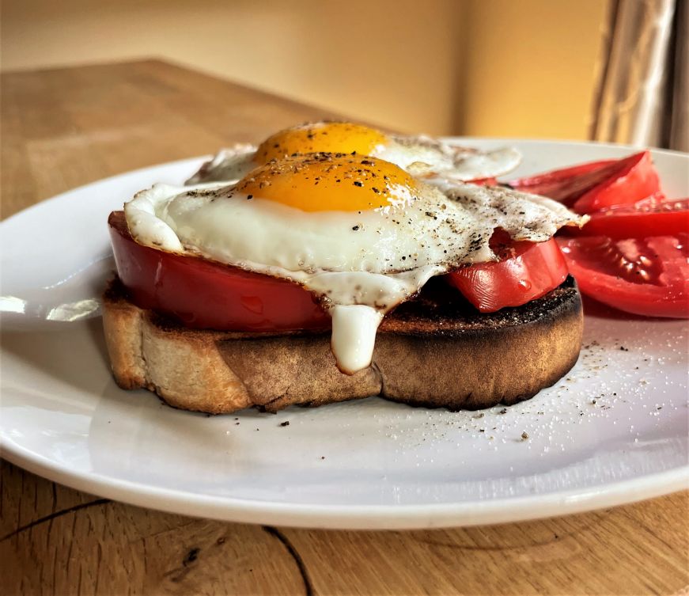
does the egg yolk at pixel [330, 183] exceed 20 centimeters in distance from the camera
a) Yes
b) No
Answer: a
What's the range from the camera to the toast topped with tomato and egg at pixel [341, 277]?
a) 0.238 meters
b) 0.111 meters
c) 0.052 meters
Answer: a
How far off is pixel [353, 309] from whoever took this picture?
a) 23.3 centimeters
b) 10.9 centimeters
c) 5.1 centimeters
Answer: a
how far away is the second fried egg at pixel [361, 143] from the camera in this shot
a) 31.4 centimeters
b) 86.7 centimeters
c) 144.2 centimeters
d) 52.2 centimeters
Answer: a
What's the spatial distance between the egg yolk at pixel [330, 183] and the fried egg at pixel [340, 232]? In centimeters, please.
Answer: 1.5 centimeters
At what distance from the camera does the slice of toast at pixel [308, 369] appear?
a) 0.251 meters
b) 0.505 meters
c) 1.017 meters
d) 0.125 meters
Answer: a
